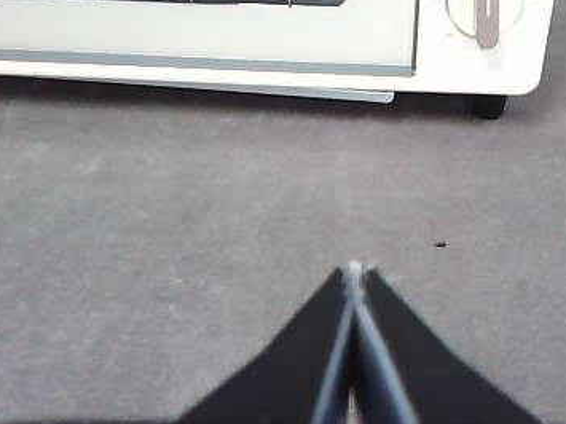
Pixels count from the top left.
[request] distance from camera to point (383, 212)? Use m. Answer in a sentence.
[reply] In this image, the depth of point (383, 212) is roughly 0.330 m.
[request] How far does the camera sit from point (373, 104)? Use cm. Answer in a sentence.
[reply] From the lens, point (373, 104) is about 40.4 cm away.
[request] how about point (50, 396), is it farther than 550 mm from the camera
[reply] nope
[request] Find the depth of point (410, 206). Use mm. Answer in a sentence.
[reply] The camera is separated from point (410, 206) by 333 mm.
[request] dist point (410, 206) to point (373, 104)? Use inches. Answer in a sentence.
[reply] Measured in 3D, the distance from point (410, 206) to point (373, 104) is 3.6 in.
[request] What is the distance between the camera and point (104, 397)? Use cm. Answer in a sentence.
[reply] In camera coordinates, point (104, 397) has a depth of 26.0 cm.
